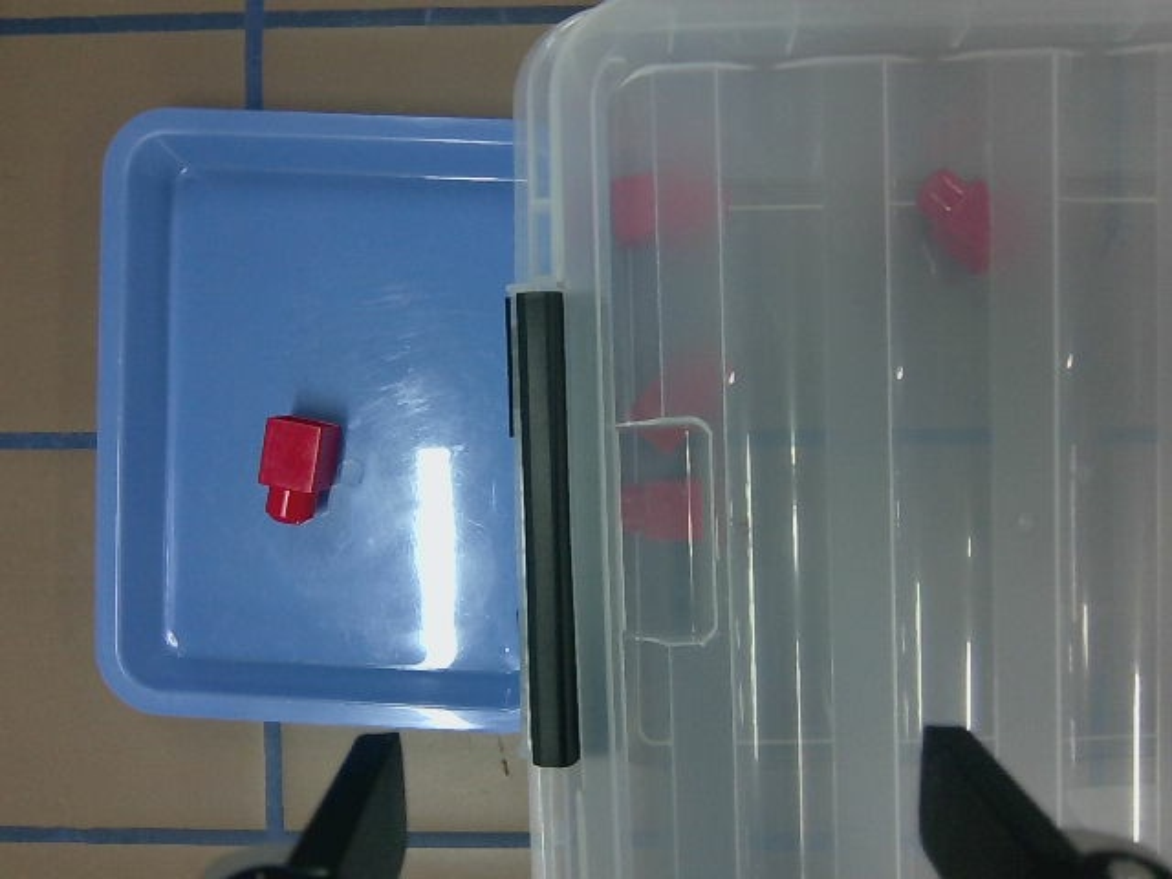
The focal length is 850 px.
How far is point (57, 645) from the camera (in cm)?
50.0
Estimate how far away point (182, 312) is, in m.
0.487
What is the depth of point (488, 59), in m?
0.477
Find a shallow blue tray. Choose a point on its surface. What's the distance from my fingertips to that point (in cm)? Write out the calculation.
Where the fingertips would meet: at (656, 747), depth ≈ 16.0 cm
Shallow blue tray: at (306, 264), depth ≈ 48.3 cm
Ahead = object depth − fingertip depth = 48.3 − 16.0 = 32.3 cm
Right of the fingertips ≈ -17.4 cm
Down from the fingertips ≈ -15.9 cm
Total distance = √(ahead² + right² + down²) = √(32.3² + (-17.4)² + (-15.9)²) = 40.0 cm
